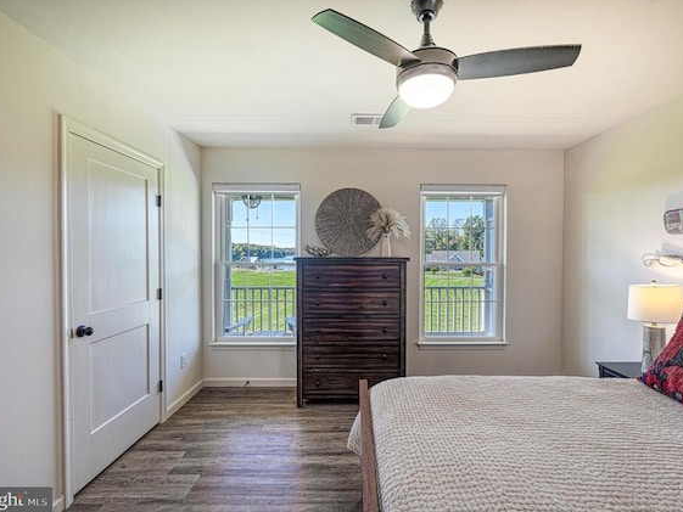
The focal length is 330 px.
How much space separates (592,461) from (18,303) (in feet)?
8.34

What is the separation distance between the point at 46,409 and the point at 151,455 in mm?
875

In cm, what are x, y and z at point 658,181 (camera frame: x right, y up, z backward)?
(233, 55, -233)

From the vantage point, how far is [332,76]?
207cm

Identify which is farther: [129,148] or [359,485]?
[129,148]

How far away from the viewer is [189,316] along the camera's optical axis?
133 inches

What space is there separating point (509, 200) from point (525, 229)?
356 millimetres

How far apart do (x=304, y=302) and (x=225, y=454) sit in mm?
1297

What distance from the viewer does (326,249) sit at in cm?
344

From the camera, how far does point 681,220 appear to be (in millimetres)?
2104

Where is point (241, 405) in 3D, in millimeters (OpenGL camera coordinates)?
(-932, -1412, -3199)

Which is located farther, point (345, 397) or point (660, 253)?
point (345, 397)

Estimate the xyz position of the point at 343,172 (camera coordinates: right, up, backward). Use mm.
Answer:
(35, 888, -3531)

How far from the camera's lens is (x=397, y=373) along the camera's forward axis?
307cm

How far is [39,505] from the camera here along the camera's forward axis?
182 centimetres

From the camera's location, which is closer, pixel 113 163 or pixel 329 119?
pixel 113 163

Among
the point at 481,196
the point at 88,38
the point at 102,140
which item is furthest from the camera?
the point at 481,196

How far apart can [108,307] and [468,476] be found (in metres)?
2.36

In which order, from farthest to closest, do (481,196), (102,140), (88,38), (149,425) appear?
1. (481,196)
2. (149,425)
3. (102,140)
4. (88,38)

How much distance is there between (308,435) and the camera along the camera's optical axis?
2.65 metres

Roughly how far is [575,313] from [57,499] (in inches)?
167

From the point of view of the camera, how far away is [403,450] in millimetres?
1176

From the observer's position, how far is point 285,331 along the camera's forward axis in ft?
12.2
